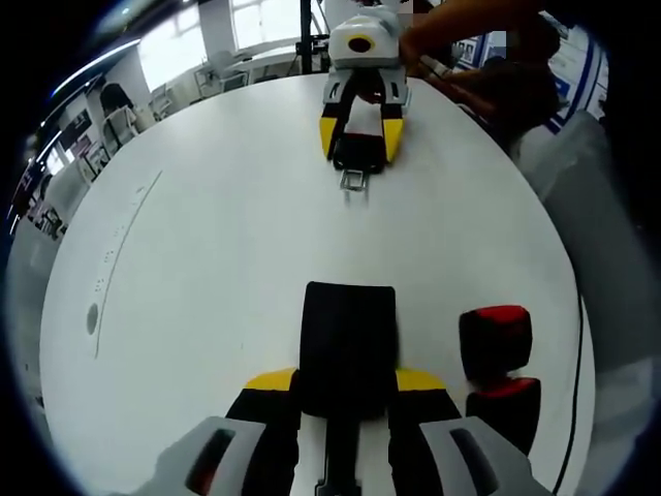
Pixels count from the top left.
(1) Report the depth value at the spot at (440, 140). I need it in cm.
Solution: 24.9 centimeters
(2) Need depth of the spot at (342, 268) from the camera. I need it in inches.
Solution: 6.3 inches
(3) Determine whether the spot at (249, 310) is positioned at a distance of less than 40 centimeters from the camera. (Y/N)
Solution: Y
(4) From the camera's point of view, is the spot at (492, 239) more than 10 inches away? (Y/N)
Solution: N
